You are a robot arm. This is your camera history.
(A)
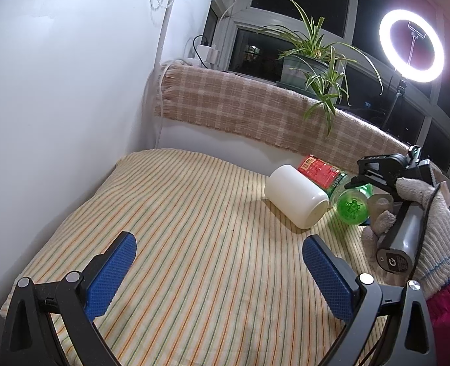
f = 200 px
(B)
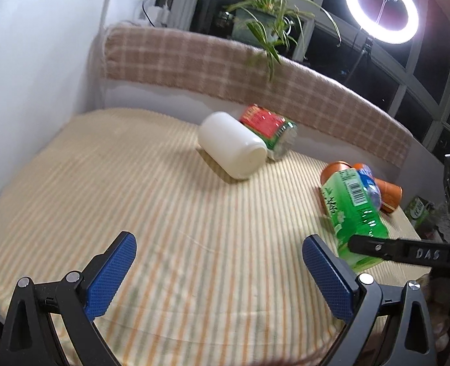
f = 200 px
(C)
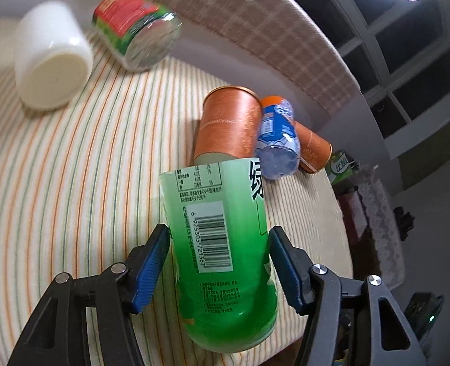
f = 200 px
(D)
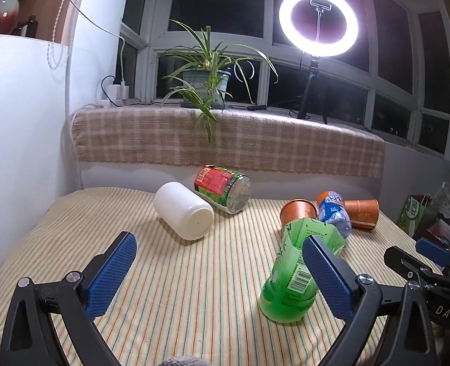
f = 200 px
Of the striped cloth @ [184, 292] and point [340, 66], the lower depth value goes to the striped cloth @ [184, 292].
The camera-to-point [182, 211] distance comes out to 29.7 centimeters.
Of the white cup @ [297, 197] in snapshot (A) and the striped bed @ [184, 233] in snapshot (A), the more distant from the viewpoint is the white cup.
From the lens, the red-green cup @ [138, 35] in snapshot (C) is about 14.6 centimeters away.
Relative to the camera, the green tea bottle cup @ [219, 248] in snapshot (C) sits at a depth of 9.2 centimeters.
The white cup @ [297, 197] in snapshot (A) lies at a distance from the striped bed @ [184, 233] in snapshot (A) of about 17.3 centimeters.
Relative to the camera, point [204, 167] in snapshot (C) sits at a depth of 9.3 centimeters.
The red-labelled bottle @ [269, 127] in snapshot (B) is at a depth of 34.8 centimeters.
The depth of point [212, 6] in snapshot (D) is 89.1 centimeters.
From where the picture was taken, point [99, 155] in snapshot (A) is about 32.5 centimeters away.
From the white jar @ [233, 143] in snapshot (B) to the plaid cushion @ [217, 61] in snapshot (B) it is 22.6 centimeters.
